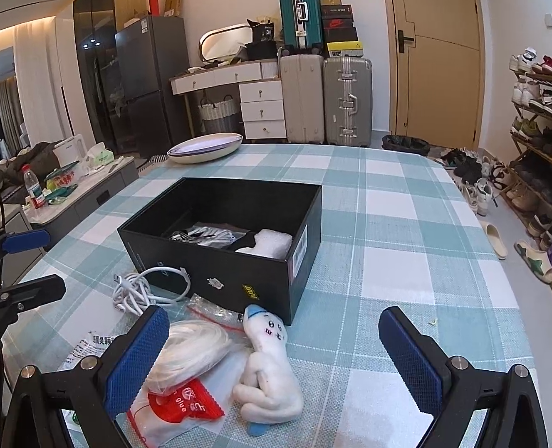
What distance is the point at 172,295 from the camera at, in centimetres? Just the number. 24.1
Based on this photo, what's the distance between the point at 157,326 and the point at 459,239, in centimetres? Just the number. 34.3
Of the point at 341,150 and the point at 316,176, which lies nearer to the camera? point at 316,176
